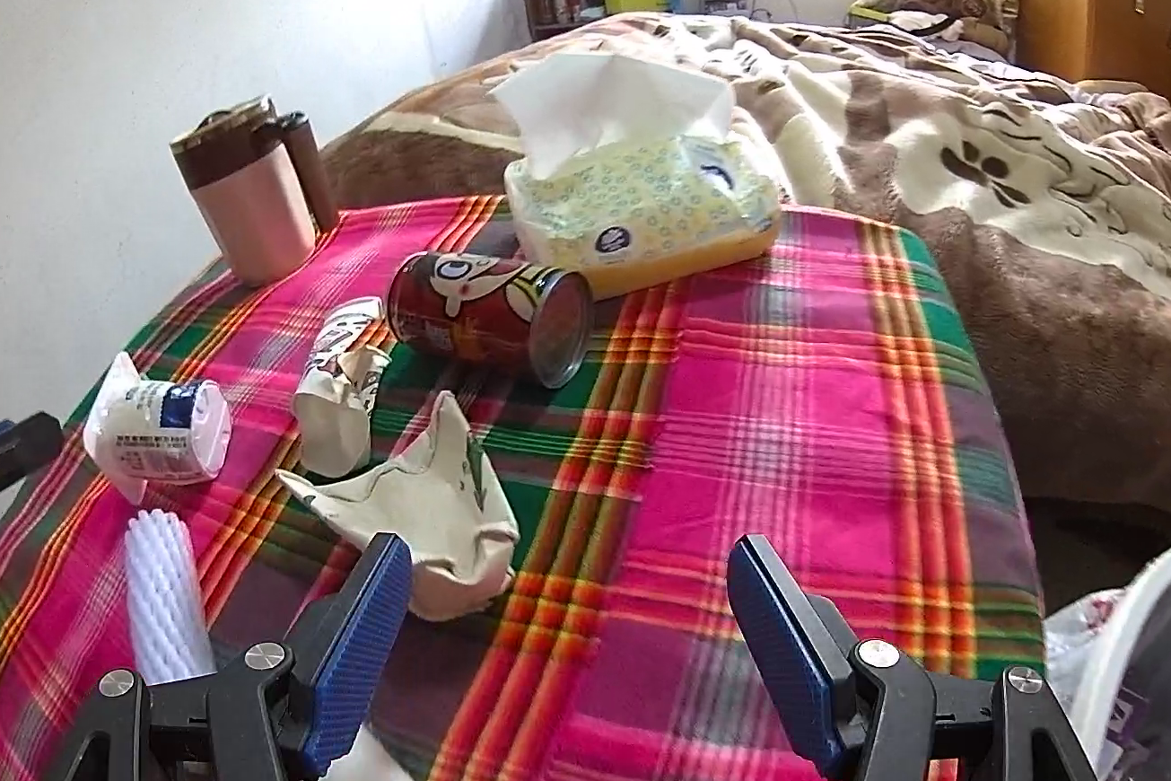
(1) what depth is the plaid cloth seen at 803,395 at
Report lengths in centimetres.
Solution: 21.2 centimetres.
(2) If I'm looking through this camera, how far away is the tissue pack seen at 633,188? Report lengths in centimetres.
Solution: 25.4 centimetres.
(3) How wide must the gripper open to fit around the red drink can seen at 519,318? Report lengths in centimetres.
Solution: 4.5 centimetres.
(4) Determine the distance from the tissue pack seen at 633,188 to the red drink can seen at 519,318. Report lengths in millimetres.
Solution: 99 millimetres.
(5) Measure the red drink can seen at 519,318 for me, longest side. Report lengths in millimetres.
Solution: 92 millimetres.
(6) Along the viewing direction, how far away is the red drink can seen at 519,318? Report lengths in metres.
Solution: 0.210 metres.
